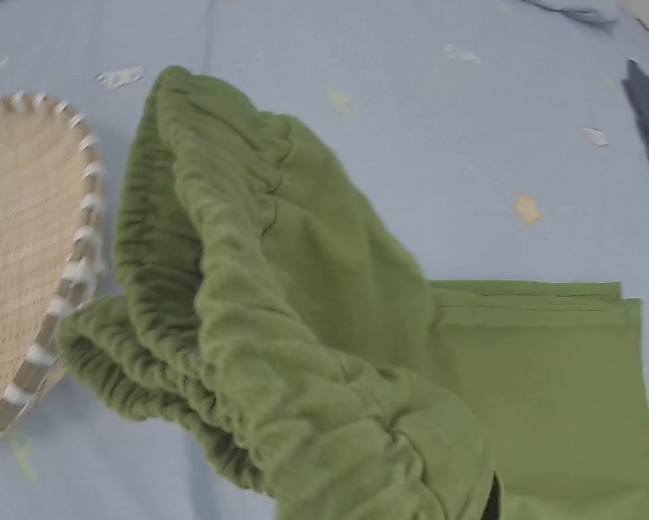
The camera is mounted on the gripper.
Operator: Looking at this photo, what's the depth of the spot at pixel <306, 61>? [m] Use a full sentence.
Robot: The spot at pixel <306, 61> appears at a camera distance of 0.387 m.
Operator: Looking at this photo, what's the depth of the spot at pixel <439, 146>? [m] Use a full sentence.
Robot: The spot at pixel <439, 146> appears at a camera distance of 0.361 m.
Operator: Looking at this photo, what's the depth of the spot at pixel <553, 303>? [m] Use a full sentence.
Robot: The spot at pixel <553, 303> appears at a camera distance of 0.291 m.
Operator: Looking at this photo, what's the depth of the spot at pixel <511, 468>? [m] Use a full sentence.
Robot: The spot at pixel <511, 468> appears at a camera distance of 0.225 m.
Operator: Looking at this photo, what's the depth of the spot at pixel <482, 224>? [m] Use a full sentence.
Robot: The spot at pixel <482, 224> appears at a camera distance of 0.329 m.
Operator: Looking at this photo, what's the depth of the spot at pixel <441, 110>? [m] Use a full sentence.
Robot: The spot at pixel <441, 110> appears at a camera distance of 0.384 m.
